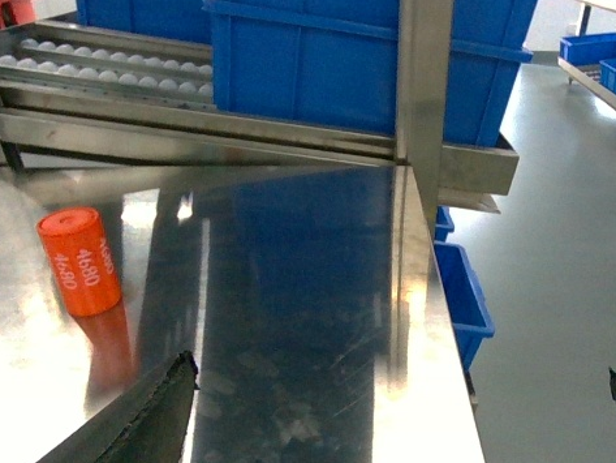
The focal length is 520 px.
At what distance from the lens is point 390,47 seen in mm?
764

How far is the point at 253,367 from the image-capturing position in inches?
15.85

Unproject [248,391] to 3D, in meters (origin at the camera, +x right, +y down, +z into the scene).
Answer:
(-0.043, 0.116, 0.379)

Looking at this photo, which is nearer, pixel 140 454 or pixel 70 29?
pixel 140 454

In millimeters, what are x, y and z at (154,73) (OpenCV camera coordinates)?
(-305, -316, 1084)

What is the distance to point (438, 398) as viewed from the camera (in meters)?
0.361

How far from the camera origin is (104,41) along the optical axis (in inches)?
46.86

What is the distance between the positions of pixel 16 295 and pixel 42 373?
0.124m

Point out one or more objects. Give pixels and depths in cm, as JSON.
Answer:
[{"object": "capacitor", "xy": [81, 262], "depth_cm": 44.0}]

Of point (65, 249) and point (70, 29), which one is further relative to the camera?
point (70, 29)

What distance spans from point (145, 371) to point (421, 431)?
0.693 feet

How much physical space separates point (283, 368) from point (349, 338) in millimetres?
62

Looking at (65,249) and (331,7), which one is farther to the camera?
(331,7)

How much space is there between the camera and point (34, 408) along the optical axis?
374 mm

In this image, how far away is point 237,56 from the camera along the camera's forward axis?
804 millimetres

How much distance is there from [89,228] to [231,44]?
456 mm

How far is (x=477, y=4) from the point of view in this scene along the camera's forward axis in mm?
719

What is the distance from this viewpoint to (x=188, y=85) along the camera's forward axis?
101.7 centimetres
